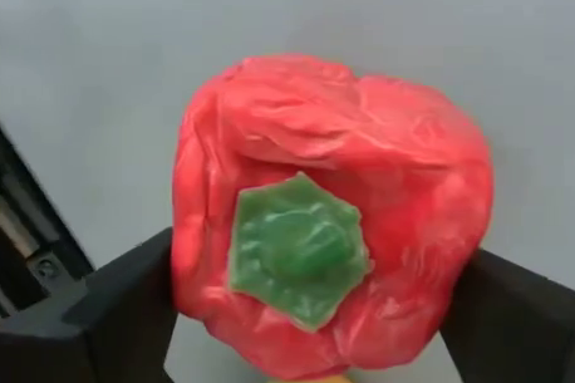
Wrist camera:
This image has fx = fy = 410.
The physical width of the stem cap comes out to 28 mm.
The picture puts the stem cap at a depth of 78 mm.
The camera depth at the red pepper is 78 mm.
